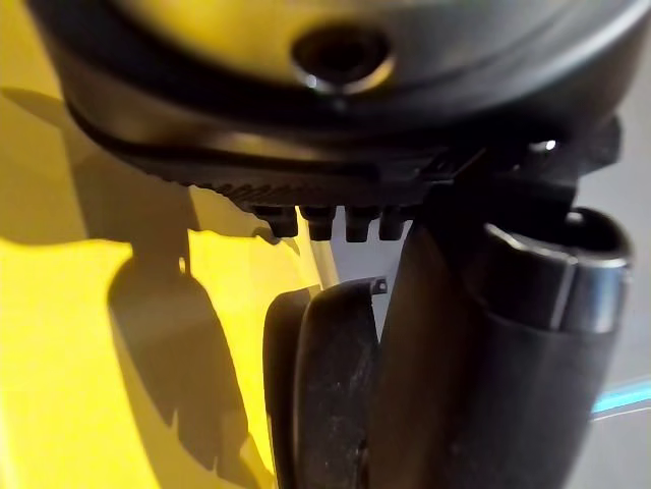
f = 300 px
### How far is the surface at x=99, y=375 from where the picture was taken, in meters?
0.072 meters

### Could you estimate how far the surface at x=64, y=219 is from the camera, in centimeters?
6.9 centimeters

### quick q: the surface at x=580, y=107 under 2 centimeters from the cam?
nope

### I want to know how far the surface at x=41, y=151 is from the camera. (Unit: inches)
2.7 inches

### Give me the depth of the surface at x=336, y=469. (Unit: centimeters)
12.6 centimeters

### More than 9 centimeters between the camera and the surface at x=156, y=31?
nope

